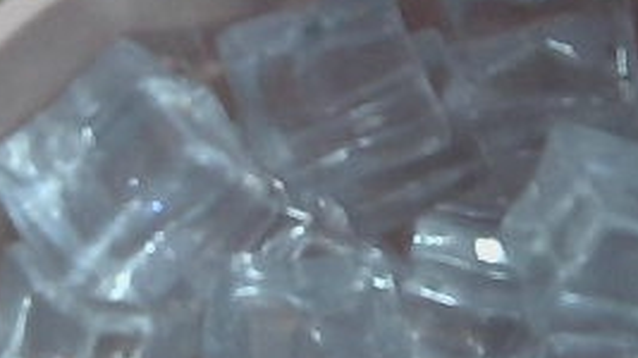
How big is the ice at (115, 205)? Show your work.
True size ≈ 3.0 cm
Endpoints: (51, 262), (223, 110)
Size in pixels = sqrt((223 - 51)^2 + (262 - 110)^2) = 230 px
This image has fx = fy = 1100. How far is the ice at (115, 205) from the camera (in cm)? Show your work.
Distance = focal length * true size / size in pixels = 1100 * 3.0 / 230 = 14.3 cm
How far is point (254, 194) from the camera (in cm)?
15.0
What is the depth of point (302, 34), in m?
0.150
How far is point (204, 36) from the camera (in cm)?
14.6
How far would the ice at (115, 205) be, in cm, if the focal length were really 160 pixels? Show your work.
Distance = focal length * true size / size in pixels = 160 * 3.0 / 230 = 2.1 cm
